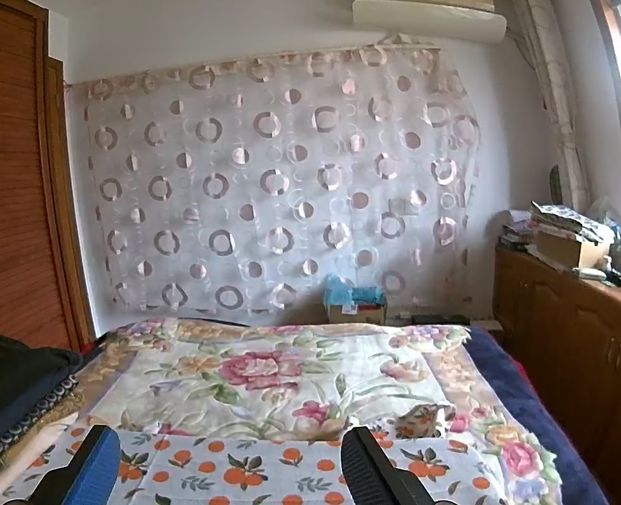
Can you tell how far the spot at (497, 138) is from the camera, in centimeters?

The camera is 205.0 cm from the spot at (497, 138).

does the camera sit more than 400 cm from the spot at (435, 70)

nope

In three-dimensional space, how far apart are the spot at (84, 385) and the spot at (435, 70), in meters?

Close to 2.215 m.

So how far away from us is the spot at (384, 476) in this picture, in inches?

Close to 3.4 in.

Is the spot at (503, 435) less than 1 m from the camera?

yep

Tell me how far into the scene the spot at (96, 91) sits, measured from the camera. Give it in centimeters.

About 193.7 cm.

